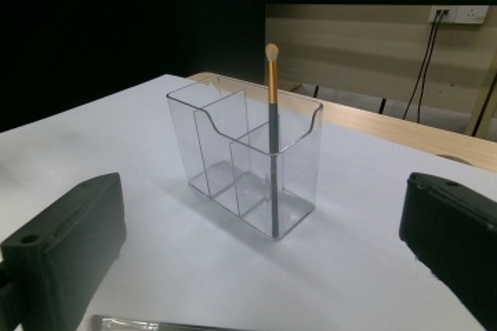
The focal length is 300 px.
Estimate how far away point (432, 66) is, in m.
1.222
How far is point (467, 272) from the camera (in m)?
0.064
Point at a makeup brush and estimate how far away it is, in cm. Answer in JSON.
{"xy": [272, 51], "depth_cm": 23.8}
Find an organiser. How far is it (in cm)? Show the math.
Location: (218, 106)
Opposite edges: (236, 213), (247, 83)
Apparent size = sqrt((247 - 236)^2 + (213 - 83)^2) = 130 px
Actual size ≈ 11.7 cm
Depth = focal length * actual size / apparent size = 300 * 11.7 / 130 = 27.0 cm
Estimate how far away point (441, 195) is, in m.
0.070
